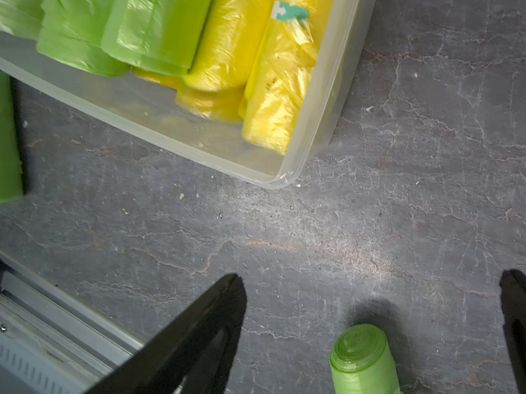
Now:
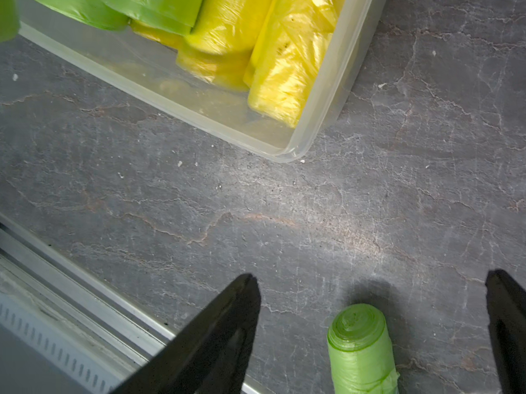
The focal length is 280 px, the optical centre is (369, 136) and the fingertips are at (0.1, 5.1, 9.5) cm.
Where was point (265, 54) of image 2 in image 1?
[255, 89]
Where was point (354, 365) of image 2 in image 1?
[357, 386]
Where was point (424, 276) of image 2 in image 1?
[423, 291]
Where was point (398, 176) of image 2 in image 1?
[391, 194]
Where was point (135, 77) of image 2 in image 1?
[136, 117]
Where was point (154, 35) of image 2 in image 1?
[154, 77]
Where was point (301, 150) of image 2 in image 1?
[292, 176]
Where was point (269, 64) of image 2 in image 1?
[259, 99]
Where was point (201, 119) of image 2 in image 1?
[197, 153]
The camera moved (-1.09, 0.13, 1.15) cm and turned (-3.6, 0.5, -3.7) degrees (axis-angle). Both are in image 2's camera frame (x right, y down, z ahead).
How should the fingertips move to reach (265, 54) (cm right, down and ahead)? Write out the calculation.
In image 1: (255, 89)
Lens distortion: small
Without the rotation = (255, 89) rotated by (3.6, -0.5, 3.7) degrees = (254, 63)
Disparity in x = 254 − 265 = -11 px
Pixels from centre = 254 − 369 = -115 px
Depth = (focal length × move right − pixels from centre × move ahead) / disparity = (280 × (-1.09) − (-115) × 1.15) / (-11) = (-305.2 − (-132.25)) / (-11) = -172.95 / (-11) = 15.7 cm
Right of the camera ≈ -5.8 cm
Down from the camera ≈ -4.3 cm
Offset = (right, down, depth) − fingertips = (-5.8, -4.3, 15.7) − (0.1, 5.1, 9.5) = (-5.9, -9.4, 6.2) cm
Between the fingers? no
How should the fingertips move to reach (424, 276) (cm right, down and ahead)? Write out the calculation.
In image 1: (423, 291)
Lens distortion: small
Without the rotation = (423, 291) rotated by (3.6, -0.5, 3.7) degrees = (410, 271)
Disparity in x = 410 − 424 = -14 px
Pixels from centre = 410 − 369 = 41 px
Depth = (focal length × move right − pixels from centre × move ahead) / disparity = (280 × (-1.09) − 41 × 1.15) / (-14) = (-305.2 − 47.15) / (-14) = -352.35 / (-14) = 25.2 cm
Right of the camera ≈ 5.0 cm
Down from the camera ≈ 11.7 cm
Offset = (right, down, depth) − fingertips = (5.0, 11.7, 25.2) − (0.1, 5.1, 9.5) = (4.9, 6.6, 15.7) cm
Between the fingers? no
